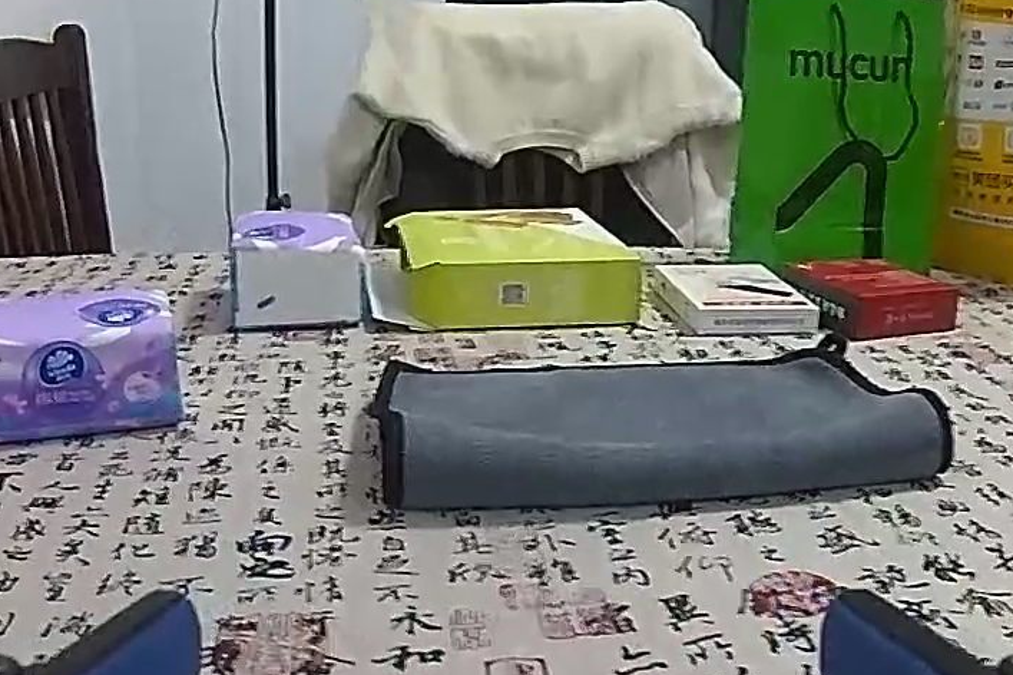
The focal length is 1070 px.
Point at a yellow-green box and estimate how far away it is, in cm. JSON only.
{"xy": [507, 268], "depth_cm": 76.8}
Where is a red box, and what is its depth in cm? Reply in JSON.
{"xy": [874, 300], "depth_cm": 76.5}
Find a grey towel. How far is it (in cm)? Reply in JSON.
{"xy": [794, 423], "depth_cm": 53.9}
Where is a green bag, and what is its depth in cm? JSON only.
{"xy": [843, 164], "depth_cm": 90.4}
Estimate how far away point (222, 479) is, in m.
0.523
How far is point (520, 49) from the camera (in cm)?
168.1
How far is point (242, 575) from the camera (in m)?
0.434
